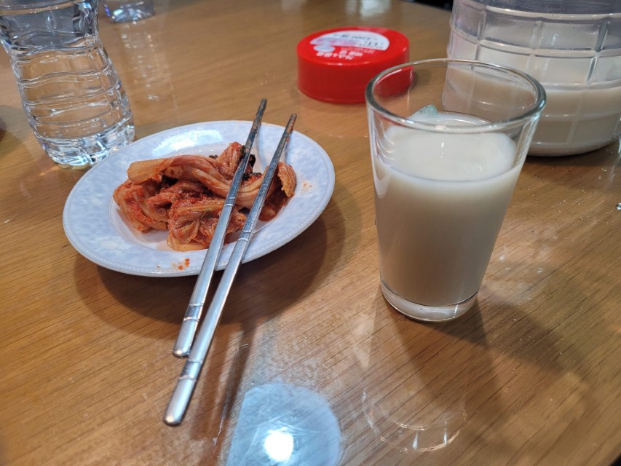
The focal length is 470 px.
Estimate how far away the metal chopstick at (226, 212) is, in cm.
26.3
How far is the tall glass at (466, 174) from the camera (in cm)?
21.5
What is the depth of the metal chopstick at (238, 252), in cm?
24.3
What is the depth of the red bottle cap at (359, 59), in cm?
44.2
